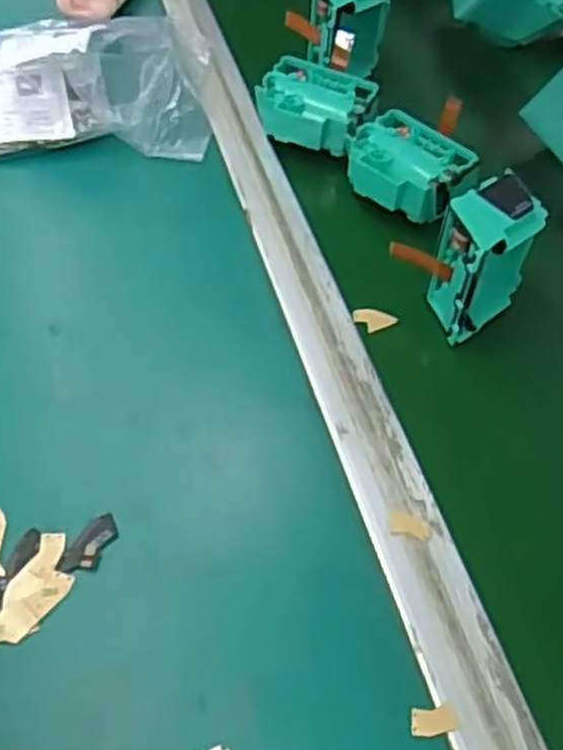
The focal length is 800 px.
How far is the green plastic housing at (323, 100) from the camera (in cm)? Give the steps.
Opposite edges: (256, 86), (367, 121)
True span ≈ 8.3 cm
Span in pixels = √((367 − 256)² + (121 − 86)²) = 116 px
Distance = focal length × true span / span in pixels = 800 × 8.3 / 116 = 57.2 cm
